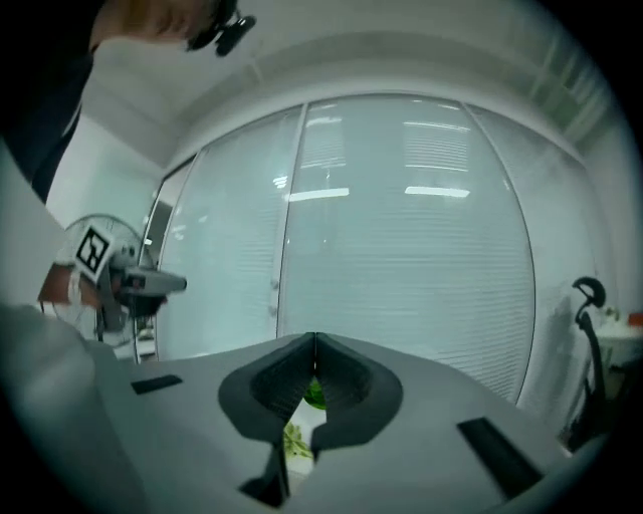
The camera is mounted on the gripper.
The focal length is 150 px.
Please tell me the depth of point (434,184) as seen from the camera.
roughly 0.494 metres
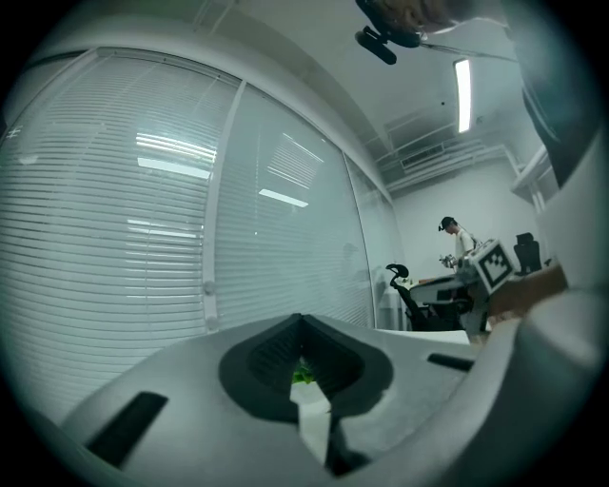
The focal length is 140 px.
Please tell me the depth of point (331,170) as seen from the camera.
roughly 1.028 metres
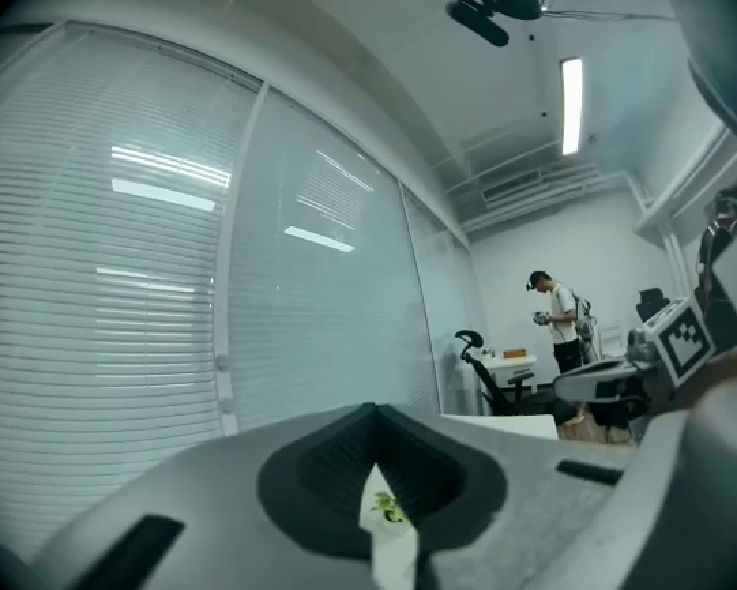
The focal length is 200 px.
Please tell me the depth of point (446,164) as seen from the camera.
roughly 2.394 metres
